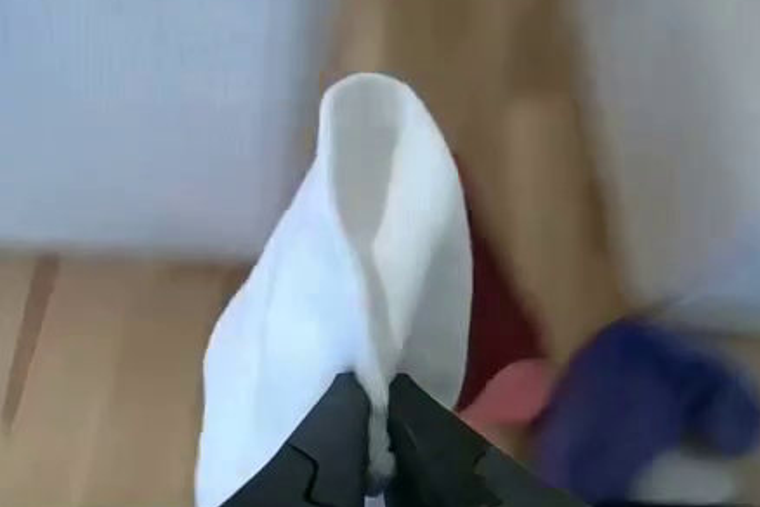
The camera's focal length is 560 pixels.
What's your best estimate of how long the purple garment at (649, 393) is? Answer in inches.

4.0

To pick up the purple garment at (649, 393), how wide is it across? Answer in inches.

2.7

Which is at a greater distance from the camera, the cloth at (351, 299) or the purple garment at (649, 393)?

purple garment

